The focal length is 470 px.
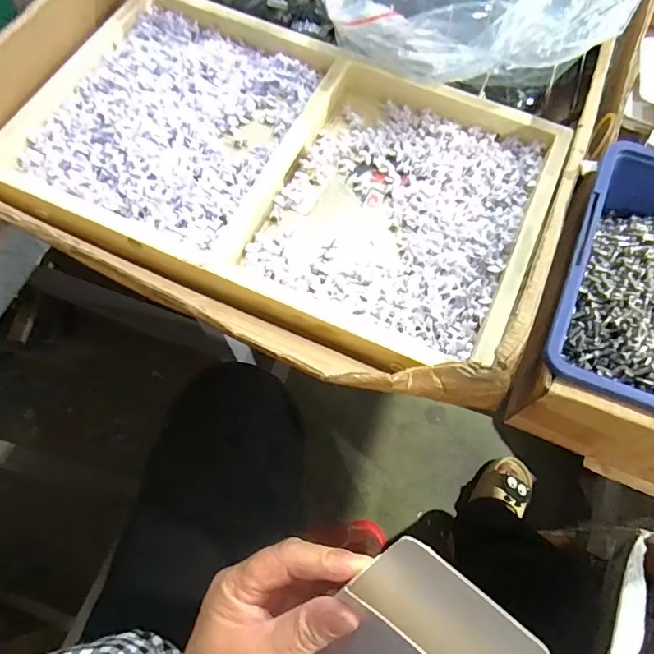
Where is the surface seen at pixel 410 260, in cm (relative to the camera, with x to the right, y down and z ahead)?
(5.0, -3.9, 28.3)

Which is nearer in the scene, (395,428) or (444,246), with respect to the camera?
(444,246)

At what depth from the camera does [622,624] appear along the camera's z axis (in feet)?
1.731

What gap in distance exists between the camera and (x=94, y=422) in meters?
1.025

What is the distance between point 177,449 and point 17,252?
0.828ft

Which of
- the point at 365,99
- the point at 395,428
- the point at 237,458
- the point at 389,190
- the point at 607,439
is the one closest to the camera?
the point at 607,439

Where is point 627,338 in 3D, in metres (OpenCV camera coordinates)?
(0.147, 0.006, 0.225)

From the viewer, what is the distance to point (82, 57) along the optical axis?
1.076ft

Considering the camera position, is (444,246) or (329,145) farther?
(329,145)

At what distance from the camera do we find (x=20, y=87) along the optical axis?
304 millimetres

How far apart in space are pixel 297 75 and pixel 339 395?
0.706 m

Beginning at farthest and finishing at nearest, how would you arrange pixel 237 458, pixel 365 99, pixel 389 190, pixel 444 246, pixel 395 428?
pixel 395 428 > pixel 237 458 > pixel 365 99 > pixel 389 190 > pixel 444 246

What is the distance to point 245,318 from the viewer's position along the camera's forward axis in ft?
0.866

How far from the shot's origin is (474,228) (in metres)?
0.285

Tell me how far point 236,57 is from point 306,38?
5.1 centimetres

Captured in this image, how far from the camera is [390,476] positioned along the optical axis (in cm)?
96.0

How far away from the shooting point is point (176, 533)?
47.4 centimetres

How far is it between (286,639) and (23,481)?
94.6cm

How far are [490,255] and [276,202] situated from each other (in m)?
0.135

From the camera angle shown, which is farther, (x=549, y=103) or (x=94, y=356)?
(x=94, y=356)

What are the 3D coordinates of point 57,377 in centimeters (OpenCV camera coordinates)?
(-61.9, 11.9, 107.9)

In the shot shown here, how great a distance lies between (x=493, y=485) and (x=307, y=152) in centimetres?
80.2

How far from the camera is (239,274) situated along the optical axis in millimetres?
271
